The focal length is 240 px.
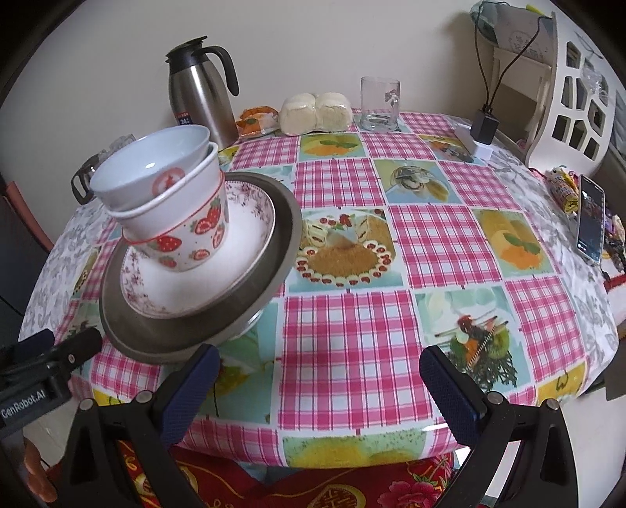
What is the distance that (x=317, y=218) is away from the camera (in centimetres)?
28.9

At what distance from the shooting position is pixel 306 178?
33.9 cm

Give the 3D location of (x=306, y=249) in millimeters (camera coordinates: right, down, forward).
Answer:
(-12, -28, 264)

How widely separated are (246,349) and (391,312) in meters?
0.137

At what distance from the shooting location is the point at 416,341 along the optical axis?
0.195 meters

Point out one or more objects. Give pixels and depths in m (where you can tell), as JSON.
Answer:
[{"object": "charger", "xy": [482, 127], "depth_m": 0.320}, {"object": "metal plate", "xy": [195, 332], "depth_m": 0.156}, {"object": "glass mug", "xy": [379, 104]}, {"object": "white chair", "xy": [575, 90]}, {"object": "phone", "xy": [591, 219]}]

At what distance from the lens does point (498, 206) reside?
0.930 feet

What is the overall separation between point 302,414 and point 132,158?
0.920 ft

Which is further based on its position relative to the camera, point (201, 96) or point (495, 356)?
point (201, 96)

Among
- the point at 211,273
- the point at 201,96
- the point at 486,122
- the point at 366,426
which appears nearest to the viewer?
the point at 366,426

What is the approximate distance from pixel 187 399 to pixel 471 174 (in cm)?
46.8

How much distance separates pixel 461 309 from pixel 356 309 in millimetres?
108

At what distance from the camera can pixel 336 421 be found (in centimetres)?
16.1

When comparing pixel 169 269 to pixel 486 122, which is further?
pixel 486 122

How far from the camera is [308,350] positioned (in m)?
0.201

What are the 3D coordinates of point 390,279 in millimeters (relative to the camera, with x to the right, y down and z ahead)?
(73, 4, 233)

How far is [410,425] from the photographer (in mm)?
152

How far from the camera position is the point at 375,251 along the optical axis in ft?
0.833
